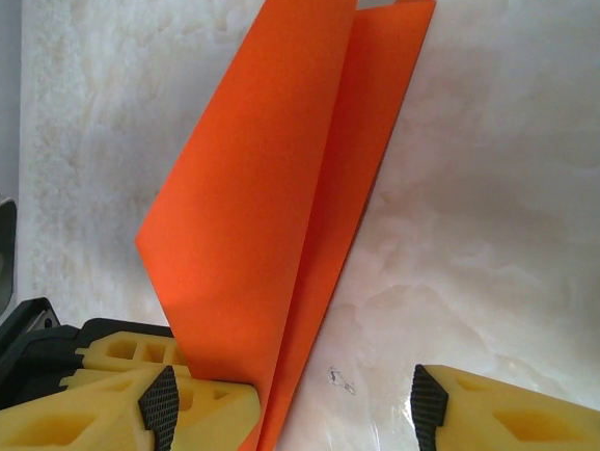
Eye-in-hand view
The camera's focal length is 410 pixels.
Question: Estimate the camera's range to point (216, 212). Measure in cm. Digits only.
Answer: 12.0

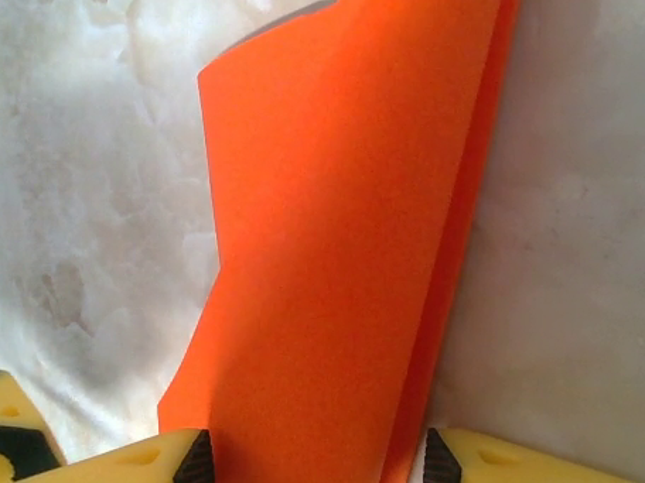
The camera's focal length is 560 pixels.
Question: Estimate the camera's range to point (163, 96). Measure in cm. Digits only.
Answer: 14.1

